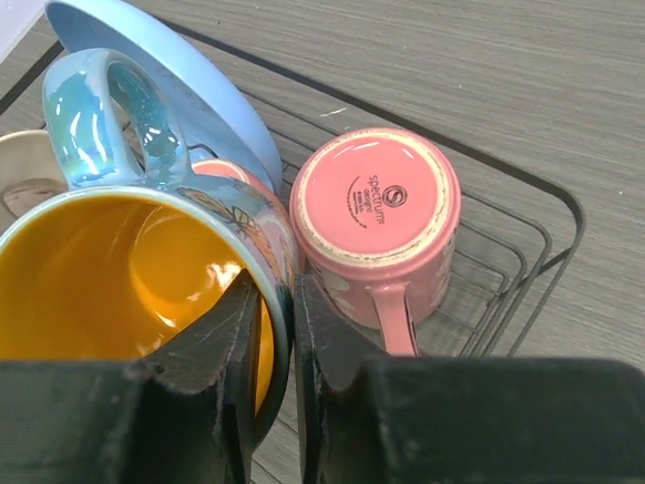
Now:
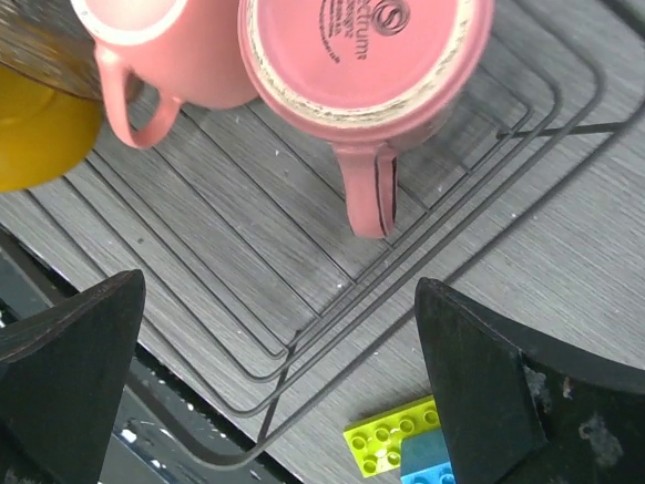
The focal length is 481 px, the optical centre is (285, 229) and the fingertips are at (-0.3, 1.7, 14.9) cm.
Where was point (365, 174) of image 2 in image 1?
[396, 312]
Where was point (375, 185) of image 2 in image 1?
[407, 324]
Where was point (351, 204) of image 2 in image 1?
[389, 342]
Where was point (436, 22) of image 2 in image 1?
[426, 194]
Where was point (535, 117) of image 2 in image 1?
[510, 280]
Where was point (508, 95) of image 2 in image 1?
[485, 270]
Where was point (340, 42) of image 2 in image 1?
[364, 216]
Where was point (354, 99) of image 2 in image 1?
[382, 247]
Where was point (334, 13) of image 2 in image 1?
[356, 200]
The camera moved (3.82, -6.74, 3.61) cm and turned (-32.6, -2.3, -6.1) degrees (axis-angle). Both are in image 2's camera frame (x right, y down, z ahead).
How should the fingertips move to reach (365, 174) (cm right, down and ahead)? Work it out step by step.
Same point in image 1: (396, 312)
Lens distortion: small
With the camera's turn undone = (396, 312) rotated by (32.6, 2.3, 6.1) degrees = (430, 41)
Disparity in y = 41 − 174 = -133 px
Pixels from centre = 41 − 229 = -188 px
Depth = (focal length × move down − pixels from centre × move ahead) ÷ disparity = (481 × (-6.74) − (-188) × 3.61) ÷ (-133) = (-3241.94 − (-678.68)) ÷ (-133) = -2563.26 ÷ (-133) = 19.3 cm
Right of the camera = (x − centre x) × depth ÷ focal length = (365 − 285) × 19.3 ÷ 481 = 3.2 cm
Down from the camera = (y − centre y) × depth ÷ focal length = (174 − 229) × 19.3 ÷ 481 = -2.2 cm
Offset = (right, down, depth) − fingertips = (3.2, -2.2, 19.3) − (-0.3, 1.7, 14.9) = (3.5, -3.9, 4.4) cm
If I closed now, would that point be between the fingertips? no
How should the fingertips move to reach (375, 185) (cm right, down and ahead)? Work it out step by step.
Same point in image 1: (407, 324)
Lens distortion: small
With the camera's turn undone = (407, 324) rotated by (32.6, 2.3, 6.1) degrees = (438, 55)
Disparity in y = 55 − 185 = -130 px
Pixels from centre = 55 − 229 = -174 px
Depth = (focal length × move down − pixels from centre × move ahead) ÷ disparity = (481 × (-6.74) − (-174) × 3.61) ÷ (-130) = (-3241.94 − (-628.14)) ÷ (-130) = -2613.8 ÷ (-130) = 20.1 cm
Right of the camera = (x − centre x) × depth ÷ focal length = (375 − 285) × 20.1 ÷ 481 = 3.8 cm
Down from the camera = (y − centre y) × depth ÷ focal length = (185 − 229) × 20.1 ÷ 481 = -1.8 cm
Offset = (right, down, depth) − fingertips = (3.8, -1.8, 20.1) − (-0.3, 1.7, 14.9) = (4.1, -3.5, 5.2) cm
If I closed now, would that point be between the fingertips? no
